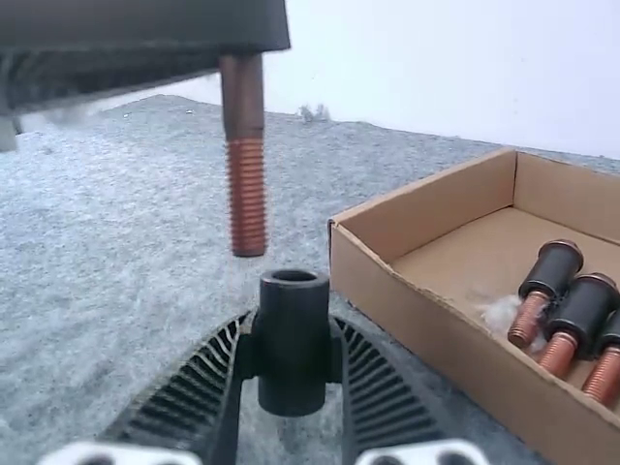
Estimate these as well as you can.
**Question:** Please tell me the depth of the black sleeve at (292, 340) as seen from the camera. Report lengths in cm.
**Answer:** 11.9 cm

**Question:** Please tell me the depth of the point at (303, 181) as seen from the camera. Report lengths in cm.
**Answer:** 39.8 cm

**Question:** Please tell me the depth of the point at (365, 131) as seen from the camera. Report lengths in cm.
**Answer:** 52.1 cm

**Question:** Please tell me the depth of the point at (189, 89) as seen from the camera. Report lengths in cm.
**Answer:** 70.3 cm

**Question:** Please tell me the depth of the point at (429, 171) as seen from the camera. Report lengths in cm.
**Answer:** 40.0 cm

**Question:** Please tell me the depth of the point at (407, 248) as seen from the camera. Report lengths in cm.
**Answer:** 26.8 cm

